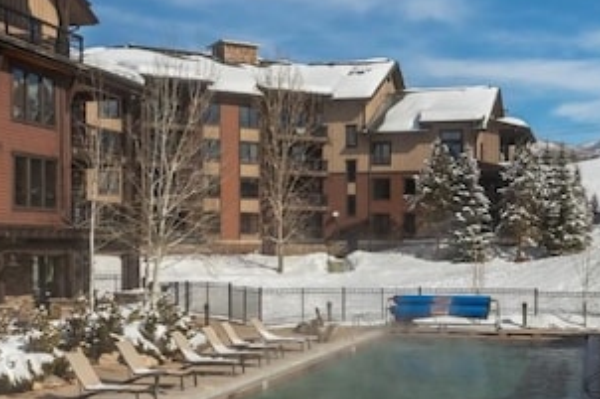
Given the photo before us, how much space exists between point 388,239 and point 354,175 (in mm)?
5389

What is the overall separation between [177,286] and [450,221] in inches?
803

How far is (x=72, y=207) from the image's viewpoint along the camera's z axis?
3281 centimetres

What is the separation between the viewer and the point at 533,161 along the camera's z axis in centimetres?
4892

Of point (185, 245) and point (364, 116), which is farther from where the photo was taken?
point (364, 116)

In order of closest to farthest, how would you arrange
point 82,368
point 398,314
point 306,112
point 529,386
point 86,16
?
point 82,368 < point 529,386 < point 398,314 < point 86,16 < point 306,112

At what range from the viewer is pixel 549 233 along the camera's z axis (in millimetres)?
47027

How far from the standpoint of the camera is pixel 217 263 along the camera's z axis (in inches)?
1967

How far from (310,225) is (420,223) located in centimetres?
839

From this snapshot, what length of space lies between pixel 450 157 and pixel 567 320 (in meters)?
20.2

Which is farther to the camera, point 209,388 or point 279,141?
point 279,141

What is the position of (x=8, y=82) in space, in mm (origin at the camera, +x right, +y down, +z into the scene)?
(-9858, -3921, 29227)

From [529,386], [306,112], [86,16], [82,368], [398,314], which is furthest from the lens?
[306,112]

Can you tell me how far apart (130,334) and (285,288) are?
21.7m

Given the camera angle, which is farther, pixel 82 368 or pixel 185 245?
pixel 185 245

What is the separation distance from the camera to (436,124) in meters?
57.1

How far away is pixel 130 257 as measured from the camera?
37040mm

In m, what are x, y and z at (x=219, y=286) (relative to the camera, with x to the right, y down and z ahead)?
(-3.79, 4.19, 38.89)

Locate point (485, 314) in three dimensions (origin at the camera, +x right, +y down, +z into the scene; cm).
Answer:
(740, 458, 3162)

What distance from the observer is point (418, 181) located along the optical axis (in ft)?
171

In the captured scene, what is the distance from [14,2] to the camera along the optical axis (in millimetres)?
31983

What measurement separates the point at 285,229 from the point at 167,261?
8.19 m

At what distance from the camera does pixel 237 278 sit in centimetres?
4533
